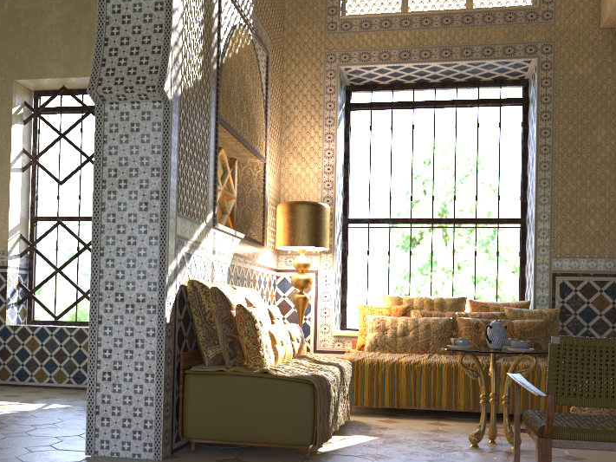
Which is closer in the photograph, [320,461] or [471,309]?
[320,461]

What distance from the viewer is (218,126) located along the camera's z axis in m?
8.22

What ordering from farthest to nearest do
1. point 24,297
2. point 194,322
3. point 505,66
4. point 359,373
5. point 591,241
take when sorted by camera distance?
point 24,297
point 505,66
point 591,241
point 359,373
point 194,322

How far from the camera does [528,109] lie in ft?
39.8

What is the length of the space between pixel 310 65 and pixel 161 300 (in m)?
6.21

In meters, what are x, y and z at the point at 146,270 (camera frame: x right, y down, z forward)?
(-1.40, 0.34, 6.58)

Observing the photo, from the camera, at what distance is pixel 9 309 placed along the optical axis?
482 inches

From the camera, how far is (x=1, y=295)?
12172 millimetres

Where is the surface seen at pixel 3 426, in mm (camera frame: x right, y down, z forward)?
(-3257, 2090, 7935)

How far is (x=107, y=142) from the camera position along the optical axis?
6.76 m

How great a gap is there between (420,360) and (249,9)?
192 inches

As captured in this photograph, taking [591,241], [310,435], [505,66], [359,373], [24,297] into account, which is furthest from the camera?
[24,297]

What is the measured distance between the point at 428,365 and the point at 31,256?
706 centimetres

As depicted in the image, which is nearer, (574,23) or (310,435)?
(310,435)

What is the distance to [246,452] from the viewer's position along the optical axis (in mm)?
6906

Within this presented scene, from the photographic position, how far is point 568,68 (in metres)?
11.2

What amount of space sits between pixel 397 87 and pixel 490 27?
1742mm

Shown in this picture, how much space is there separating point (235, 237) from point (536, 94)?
504 cm

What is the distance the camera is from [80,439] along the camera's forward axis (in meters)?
7.31

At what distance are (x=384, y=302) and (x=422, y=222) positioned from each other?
5.71 ft

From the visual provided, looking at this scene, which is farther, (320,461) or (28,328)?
(28,328)

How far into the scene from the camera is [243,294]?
8386mm

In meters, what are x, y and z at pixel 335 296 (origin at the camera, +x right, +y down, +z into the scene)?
(0.42, 0.99, 11.53)
